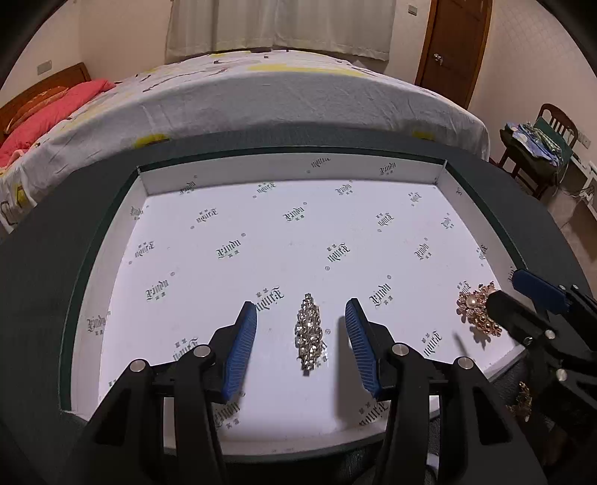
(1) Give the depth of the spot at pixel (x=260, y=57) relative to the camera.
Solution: Approx. 0.680 metres
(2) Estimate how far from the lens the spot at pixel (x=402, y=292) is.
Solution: Approx. 0.144 metres
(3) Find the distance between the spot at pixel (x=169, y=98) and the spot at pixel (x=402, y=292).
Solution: Approx. 0.462 metres
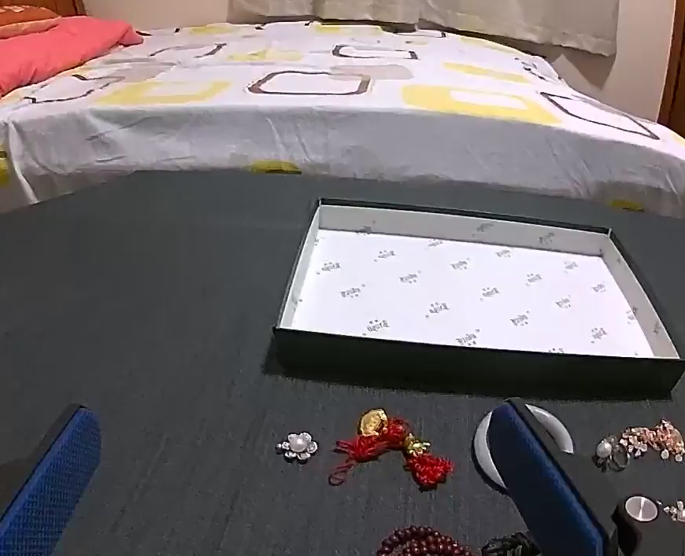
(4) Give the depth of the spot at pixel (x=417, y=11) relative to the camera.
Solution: Approx. 1.753 metres
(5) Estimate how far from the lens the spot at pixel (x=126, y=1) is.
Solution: Approx. 1.827 metres
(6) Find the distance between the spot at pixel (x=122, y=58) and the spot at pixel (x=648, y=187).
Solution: Approx. 1.367 metres
